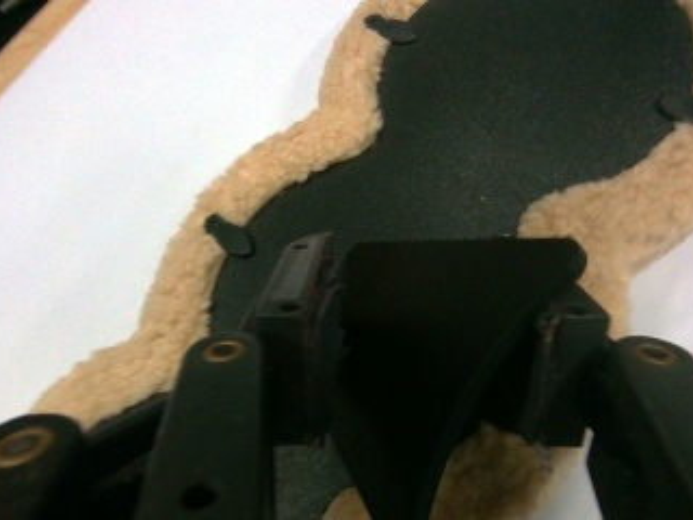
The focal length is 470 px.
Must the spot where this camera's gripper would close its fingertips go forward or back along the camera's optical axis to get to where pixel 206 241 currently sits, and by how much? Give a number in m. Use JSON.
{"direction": "forward", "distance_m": 0.035}

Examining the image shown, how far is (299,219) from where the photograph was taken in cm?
13.6

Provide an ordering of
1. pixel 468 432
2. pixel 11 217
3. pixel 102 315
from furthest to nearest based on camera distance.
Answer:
1. pixel 11 217
2. pixel 102 315
3. pixel 468 432

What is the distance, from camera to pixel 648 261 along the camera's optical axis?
4.25 inches

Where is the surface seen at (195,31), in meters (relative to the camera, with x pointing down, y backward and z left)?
(-0.117, -0.244, 0.077)

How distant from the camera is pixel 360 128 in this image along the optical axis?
143 millimetres

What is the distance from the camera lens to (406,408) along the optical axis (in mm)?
78

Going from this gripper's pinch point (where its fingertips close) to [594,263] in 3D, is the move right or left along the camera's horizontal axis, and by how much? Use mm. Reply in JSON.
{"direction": "right", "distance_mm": 39}

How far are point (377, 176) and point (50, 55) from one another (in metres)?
0.262

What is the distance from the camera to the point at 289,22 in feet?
0.724

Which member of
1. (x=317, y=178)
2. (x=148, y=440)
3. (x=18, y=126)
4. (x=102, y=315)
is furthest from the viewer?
(x=18, y=126)

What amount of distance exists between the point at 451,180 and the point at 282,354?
6.6 cm

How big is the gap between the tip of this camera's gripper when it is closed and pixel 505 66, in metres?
0.065

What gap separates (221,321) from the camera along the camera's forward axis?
13.3 centimetres

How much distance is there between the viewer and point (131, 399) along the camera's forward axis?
0.408ft

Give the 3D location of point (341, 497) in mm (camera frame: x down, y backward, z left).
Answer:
(47, -92, 1)

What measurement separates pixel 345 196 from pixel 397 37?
64 mm

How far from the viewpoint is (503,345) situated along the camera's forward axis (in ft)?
0.239

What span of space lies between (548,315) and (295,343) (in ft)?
0.130

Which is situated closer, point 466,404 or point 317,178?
point 466,404

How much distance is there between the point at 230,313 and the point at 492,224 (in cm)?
7.5

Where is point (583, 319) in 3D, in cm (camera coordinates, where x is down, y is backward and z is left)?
(0.9, -6.8, -3.5)

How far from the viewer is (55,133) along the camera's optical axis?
0.828 feet

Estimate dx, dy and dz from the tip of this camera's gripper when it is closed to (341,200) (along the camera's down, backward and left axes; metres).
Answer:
(-0.019, -0.020, 0.016)

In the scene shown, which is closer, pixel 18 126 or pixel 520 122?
pixel 520 122

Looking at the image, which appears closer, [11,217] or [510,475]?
[510,475]

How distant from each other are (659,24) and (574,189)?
55 millimetres
